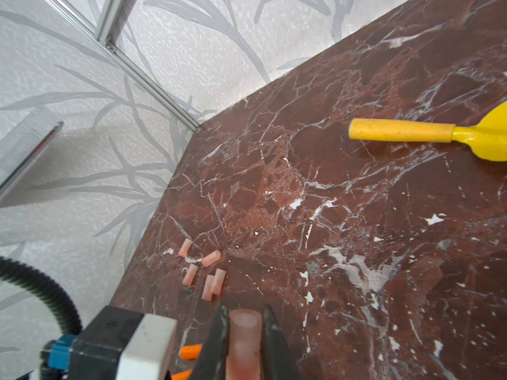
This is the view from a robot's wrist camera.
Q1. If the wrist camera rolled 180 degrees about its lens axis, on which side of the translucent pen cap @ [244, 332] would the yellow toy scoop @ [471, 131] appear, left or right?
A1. left

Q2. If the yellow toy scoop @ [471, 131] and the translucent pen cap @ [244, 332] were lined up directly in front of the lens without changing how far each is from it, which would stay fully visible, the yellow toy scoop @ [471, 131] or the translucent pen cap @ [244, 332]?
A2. the translucent pen cap

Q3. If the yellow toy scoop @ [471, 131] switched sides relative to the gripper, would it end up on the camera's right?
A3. no

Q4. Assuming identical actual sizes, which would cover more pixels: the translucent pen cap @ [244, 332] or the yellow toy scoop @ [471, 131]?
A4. the translucent pen cap

